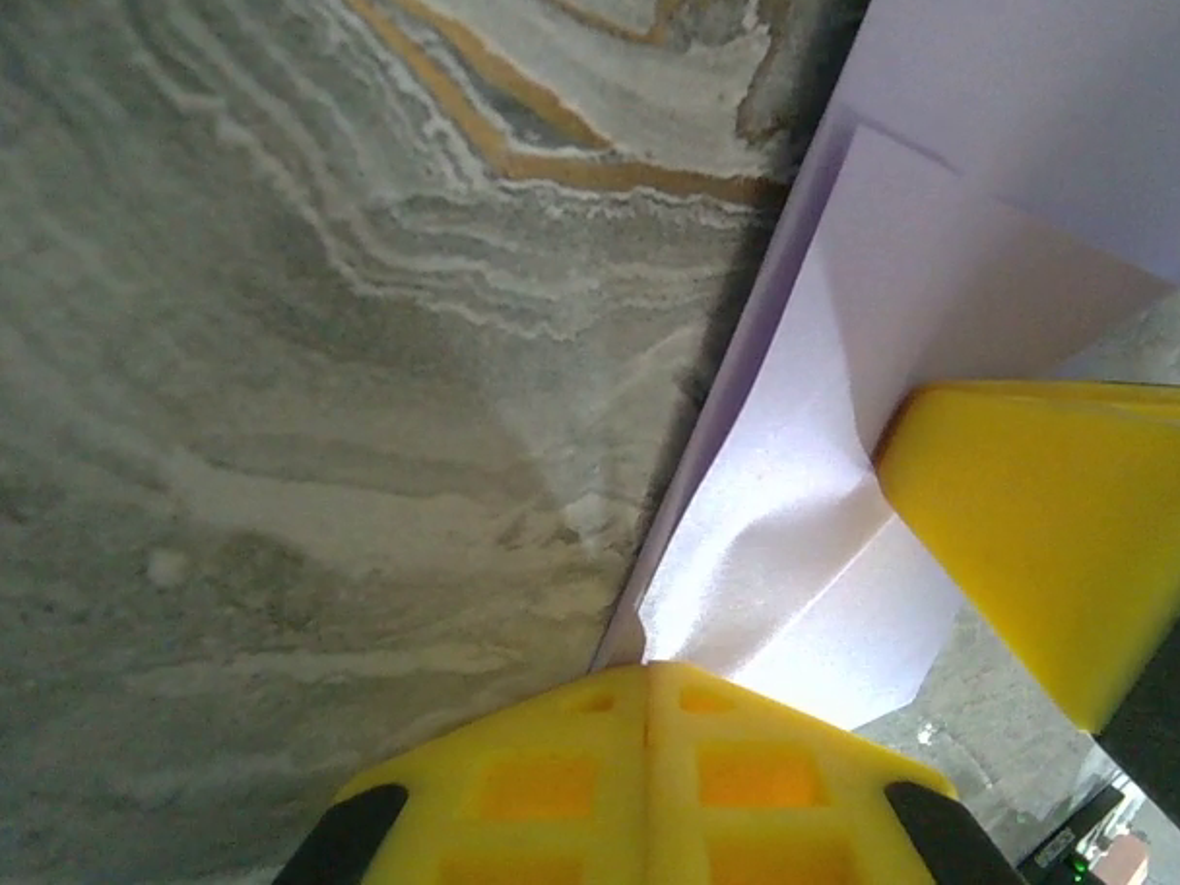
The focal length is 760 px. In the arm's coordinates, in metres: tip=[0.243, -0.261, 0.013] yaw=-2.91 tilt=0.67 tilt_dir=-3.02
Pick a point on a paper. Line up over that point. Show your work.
Paper: pixel (990, 204)
Spot straight below the gripper: (634, 700)
Gap right in the image ≈ 0.055 m
Gap up in the image ≈ 0.053 m
Image right, in the arm's axes = (cos(yaw), sin(yaw)) = (cos(-2.91), sin(-2.91)) = (-0.973, -0.230)
Image up, in the arm's axes = (-sin(yaw), cos(yaw)) = (0.230, -0.973)
Move = gap right · image right + gap up · image up = 0.055 · (-0.973, -0.230) + 0.053 · (0.230, -0.973) = (-0.041, -0.064) m
New position = tip + move = (0.243, -0.261) + (-0.041, -0.064) = (0.202, -0.325) m
Distance to move = √((-0.041)² + (-0.064)²) = 0.076 m
Lined up before moving (within 0.02 m)? 0.076 ≥ 0.02, so no
